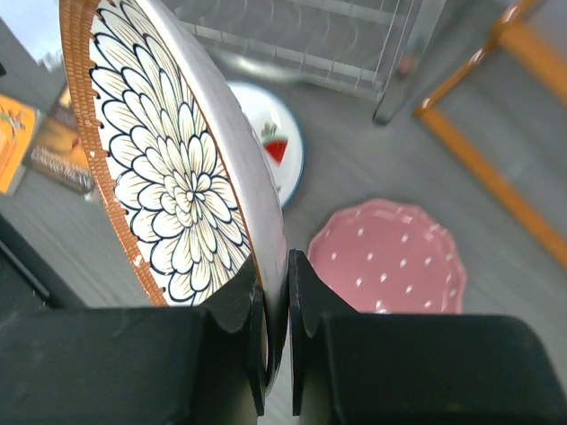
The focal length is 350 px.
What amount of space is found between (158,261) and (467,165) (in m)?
0.40

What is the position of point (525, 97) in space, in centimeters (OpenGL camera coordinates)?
(32.4, 15.4, -46.3)

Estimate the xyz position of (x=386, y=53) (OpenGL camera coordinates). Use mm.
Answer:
(141, 216, -474)

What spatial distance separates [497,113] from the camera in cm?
46.4

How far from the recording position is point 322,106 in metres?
0.49

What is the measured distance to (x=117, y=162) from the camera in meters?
0.23

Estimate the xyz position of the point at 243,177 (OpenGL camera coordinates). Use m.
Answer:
(-0.011, 0.010, -0.097)

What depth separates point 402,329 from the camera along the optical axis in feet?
0.11

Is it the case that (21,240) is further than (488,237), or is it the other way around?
(21,240)

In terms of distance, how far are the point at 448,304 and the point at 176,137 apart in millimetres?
388

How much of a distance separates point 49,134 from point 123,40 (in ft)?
1.39

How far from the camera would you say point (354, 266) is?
17.73 inches

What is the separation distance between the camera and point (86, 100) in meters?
0.21

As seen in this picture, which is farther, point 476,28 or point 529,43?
point 476,28

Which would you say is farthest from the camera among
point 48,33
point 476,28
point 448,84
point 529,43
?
point 48,33

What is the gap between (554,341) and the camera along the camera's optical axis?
427 mm

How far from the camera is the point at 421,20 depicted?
0.31m

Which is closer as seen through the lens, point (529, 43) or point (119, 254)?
point (529, 43)

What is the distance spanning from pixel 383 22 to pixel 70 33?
41.1 cm

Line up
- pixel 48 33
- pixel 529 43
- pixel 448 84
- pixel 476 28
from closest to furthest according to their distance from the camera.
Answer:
pixel 529 43 → pixel 448 84 → pixel 476 28 → pixel 48 33

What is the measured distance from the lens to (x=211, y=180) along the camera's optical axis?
0.573 ft

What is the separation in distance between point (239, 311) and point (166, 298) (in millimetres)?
173

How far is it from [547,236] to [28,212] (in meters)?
0.70
